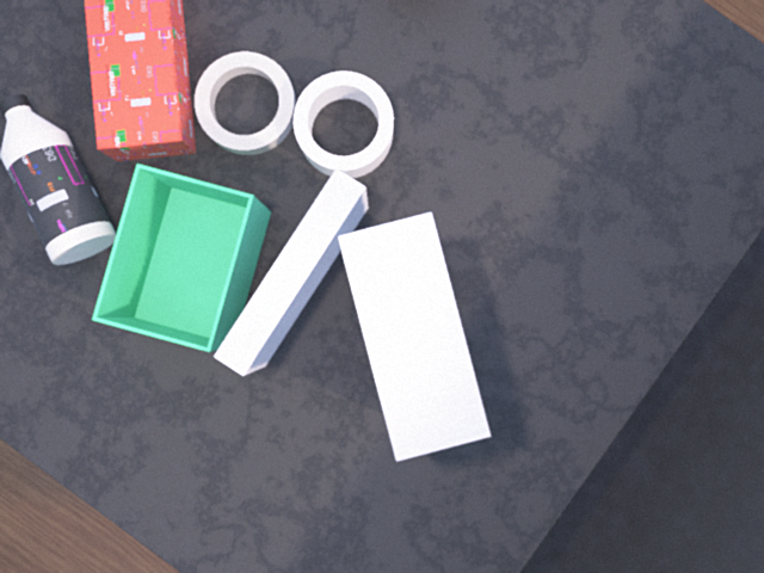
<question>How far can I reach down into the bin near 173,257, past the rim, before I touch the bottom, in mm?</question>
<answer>~107 mm.</answer>
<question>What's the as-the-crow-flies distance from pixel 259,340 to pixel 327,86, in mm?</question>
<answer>~280 mm.</answer>
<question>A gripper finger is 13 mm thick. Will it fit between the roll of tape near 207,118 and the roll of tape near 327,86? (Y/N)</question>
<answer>N.</answer>
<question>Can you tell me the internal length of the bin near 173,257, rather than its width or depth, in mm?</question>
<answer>~148 mm.</answer>
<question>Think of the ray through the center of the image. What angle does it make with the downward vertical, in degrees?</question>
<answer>~2 deg.</answer>
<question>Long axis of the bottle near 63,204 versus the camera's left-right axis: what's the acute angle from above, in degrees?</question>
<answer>~63 deg.</answer>
